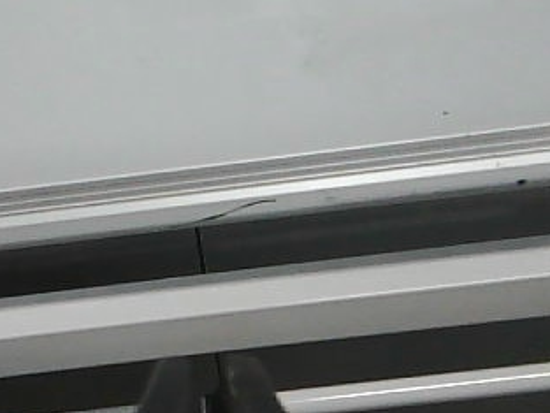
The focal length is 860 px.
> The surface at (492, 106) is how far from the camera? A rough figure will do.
I'd say 24 cm.
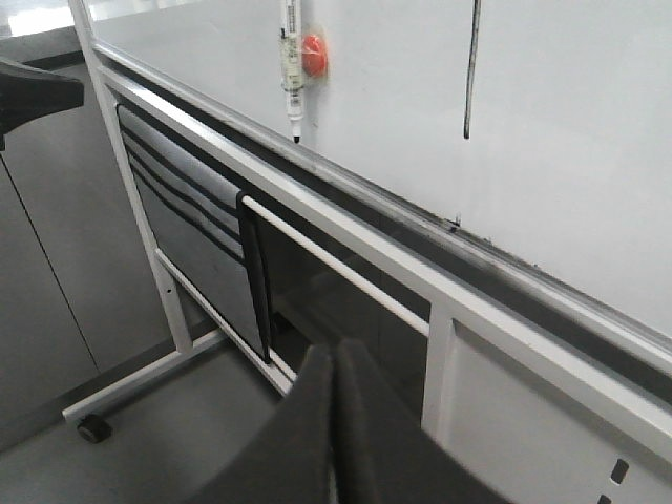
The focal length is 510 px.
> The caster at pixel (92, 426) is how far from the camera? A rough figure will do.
I'd say 120 cm.
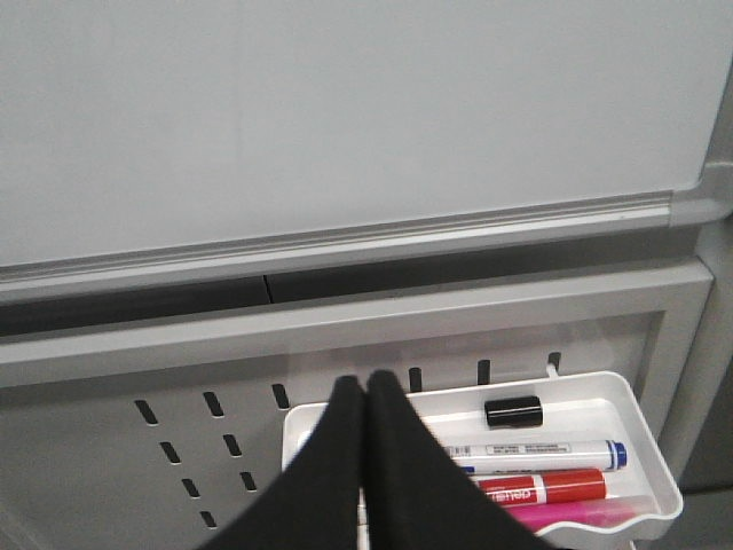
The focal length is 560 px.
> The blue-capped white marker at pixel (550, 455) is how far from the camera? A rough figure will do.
I'd say 35 cm.
